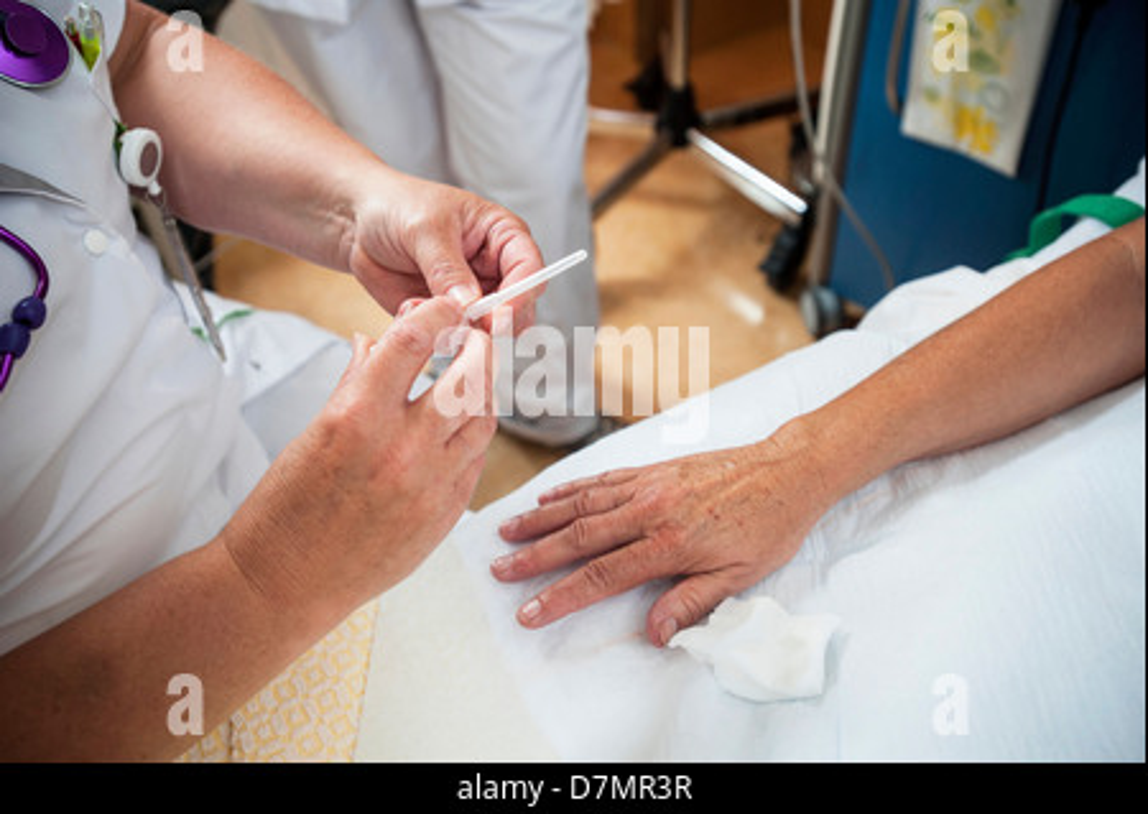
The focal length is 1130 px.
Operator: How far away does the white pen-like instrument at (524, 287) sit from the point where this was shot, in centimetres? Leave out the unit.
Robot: 55.3
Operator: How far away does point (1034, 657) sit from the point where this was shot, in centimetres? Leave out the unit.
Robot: 53.2
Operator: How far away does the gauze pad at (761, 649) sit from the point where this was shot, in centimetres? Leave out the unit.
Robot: 56.5
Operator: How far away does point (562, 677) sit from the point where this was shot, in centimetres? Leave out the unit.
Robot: 58.2
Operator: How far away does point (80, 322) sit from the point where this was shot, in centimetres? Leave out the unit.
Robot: 55.8
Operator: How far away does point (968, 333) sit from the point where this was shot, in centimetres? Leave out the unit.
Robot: 65.1
